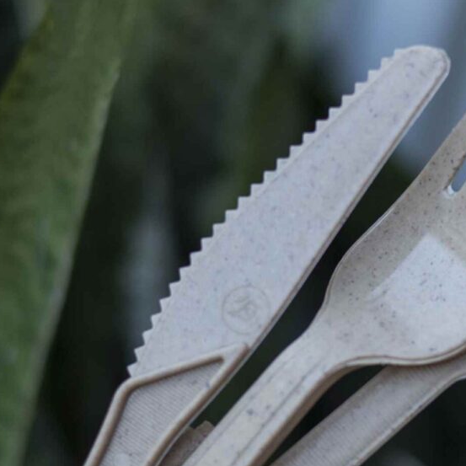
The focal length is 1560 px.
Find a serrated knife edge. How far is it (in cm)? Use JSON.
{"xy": [251, 227], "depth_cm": 23.0}
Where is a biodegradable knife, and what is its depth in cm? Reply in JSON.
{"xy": [227, 311], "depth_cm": 22.7}
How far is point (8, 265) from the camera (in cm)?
26.5
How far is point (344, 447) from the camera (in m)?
0.230
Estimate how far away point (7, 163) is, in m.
0.260
